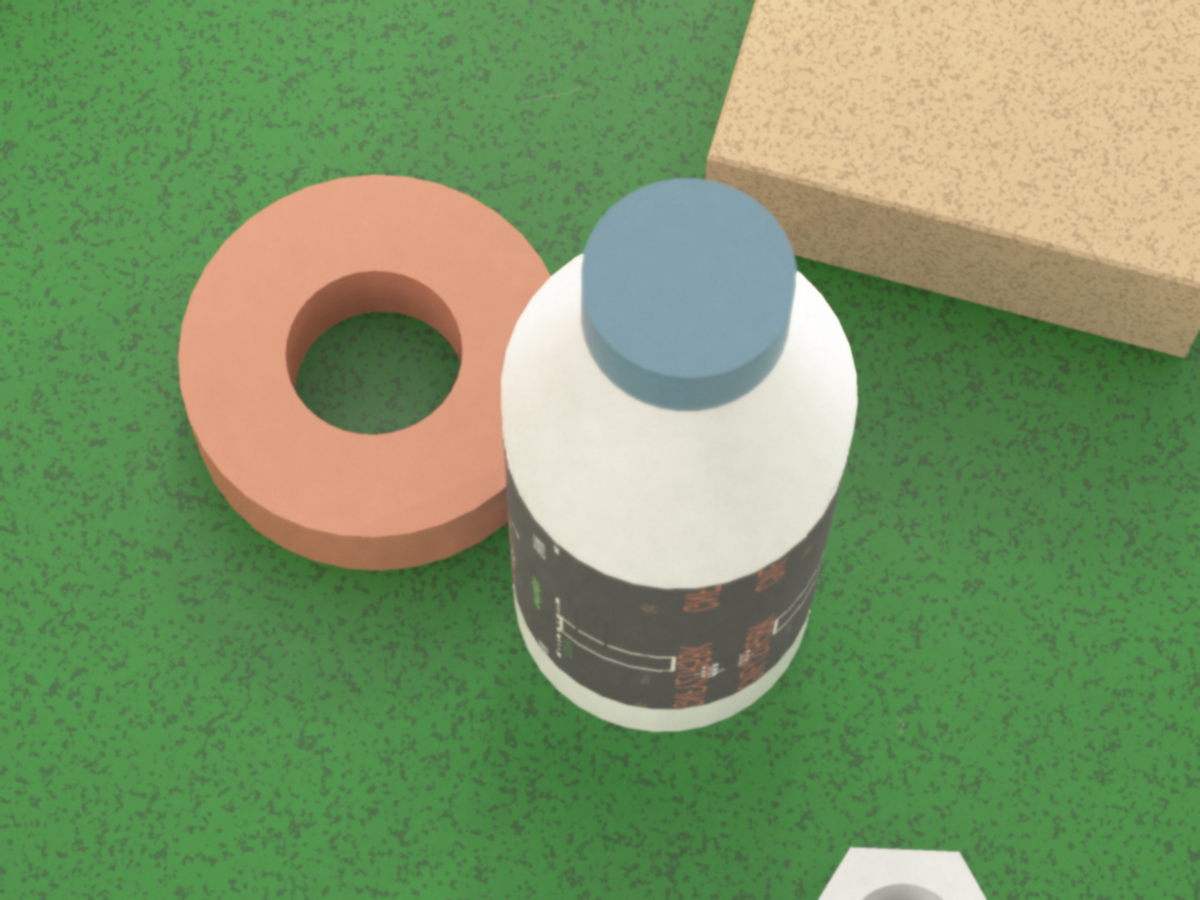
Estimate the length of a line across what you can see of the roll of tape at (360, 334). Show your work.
Actual span ≈ 7.2 cm
Endpoints: (321, 561), (388, 176)
Span in the image = √((388 − 321)² + (561 − 176)²) = 391 px
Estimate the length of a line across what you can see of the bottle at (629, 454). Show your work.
Actual span ≈ 5.2 cm
Endpoints: (504, 454), (847, 454)
Span in the image = 847 − 504 = 343 px
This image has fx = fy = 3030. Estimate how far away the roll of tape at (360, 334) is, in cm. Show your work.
Depth = focal length × actual span ÷ span in the image = 3030 × 7.2 ÷ 391 = 55.8 cm
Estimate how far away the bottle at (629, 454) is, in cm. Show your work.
Depth = focal length × actual span ÷ span in the image = 3030 × 5.2 ÷ 343 = 45.9 cm
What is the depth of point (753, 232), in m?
0.421
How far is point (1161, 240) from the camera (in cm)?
54.0
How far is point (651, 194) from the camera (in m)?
0.423
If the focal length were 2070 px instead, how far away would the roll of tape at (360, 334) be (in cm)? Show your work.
Depth = focal length × actual span ÷ span in the image = 2070 × 7.2 ÷ 391 = 38.1 cm
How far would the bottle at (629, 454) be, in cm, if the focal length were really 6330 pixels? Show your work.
Depth = focal length × actual span ÷ span in the image = 6330 × 5.2 ÷ 343 = 96.0 cm
